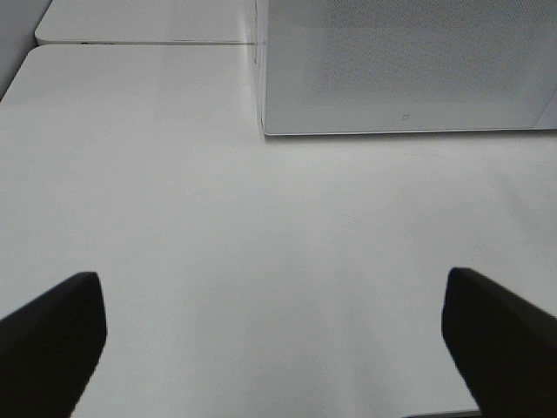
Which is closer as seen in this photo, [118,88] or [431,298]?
[431,298]

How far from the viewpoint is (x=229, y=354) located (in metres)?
0.35

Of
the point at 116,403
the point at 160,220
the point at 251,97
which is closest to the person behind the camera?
the point at 116,403

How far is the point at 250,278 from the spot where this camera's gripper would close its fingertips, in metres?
0.28

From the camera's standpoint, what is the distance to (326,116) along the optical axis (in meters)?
0.49

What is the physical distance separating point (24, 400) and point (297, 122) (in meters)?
0.43

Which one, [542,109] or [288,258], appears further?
[542,109]

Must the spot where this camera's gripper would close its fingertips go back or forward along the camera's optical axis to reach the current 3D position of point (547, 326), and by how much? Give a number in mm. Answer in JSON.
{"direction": "back", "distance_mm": 34}

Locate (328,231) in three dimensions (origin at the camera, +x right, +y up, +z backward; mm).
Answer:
(52, -42, -434)

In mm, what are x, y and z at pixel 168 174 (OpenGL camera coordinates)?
(-123, 17, -486)

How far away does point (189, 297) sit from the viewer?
38.3cm

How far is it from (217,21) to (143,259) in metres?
0.47

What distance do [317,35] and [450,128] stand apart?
0.21 metres

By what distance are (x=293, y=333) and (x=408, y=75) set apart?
29.1 cm

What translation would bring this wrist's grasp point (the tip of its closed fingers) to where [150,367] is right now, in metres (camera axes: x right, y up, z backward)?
(-0.100, -0.108, -0.222)

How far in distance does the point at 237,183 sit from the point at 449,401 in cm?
28.4

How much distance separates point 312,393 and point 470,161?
1.055ft

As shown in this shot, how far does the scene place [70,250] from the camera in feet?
1.36

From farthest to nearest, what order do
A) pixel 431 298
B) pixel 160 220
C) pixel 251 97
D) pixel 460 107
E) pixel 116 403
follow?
pixel 251 97 > pixel 460 107 > pixel 160 220 > pixel 431 298 > pixel 116 403

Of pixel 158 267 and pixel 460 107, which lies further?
pixel 460 107

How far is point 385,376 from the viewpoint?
33.9 centimetres

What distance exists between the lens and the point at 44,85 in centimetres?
59.8

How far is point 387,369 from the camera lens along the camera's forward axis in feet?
1.13

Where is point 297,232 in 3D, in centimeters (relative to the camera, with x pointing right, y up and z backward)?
(2.0, -4.3, -43.2)

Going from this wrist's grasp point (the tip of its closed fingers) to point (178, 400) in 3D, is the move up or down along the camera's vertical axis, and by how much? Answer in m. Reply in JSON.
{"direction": "down", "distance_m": 0.126}

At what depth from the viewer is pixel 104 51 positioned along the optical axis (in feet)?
2.16

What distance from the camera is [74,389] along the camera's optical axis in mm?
104
